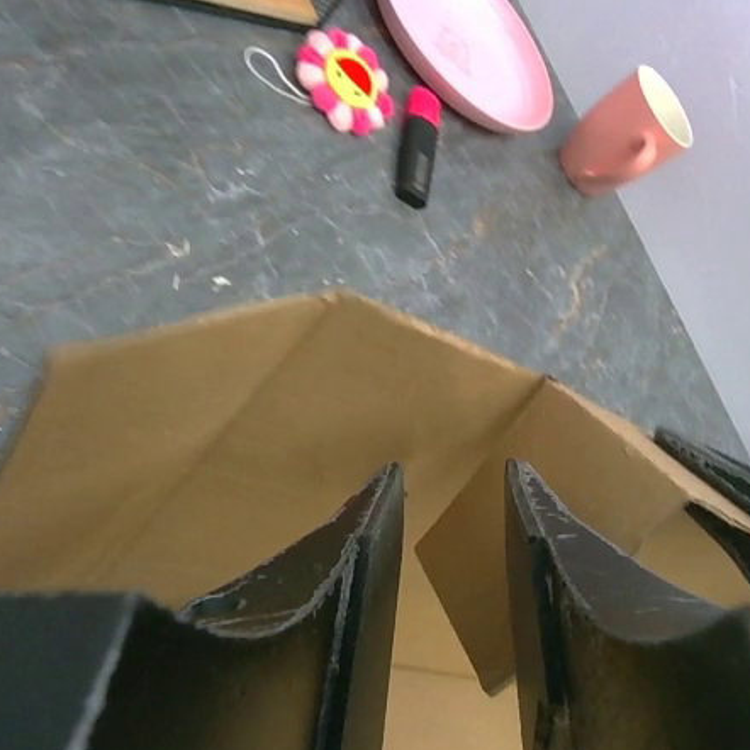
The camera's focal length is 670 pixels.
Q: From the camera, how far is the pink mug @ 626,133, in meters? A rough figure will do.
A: I'd say 0.57 meters.
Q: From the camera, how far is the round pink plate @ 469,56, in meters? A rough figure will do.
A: I'd say 0.58 meters.
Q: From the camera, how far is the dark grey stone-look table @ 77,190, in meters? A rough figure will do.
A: I'd say 0.29 meters.
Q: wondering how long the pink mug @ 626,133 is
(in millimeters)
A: I'd say 120 millimeters.
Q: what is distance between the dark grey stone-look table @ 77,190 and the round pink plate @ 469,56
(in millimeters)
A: About 394 millimeters, straight-line.
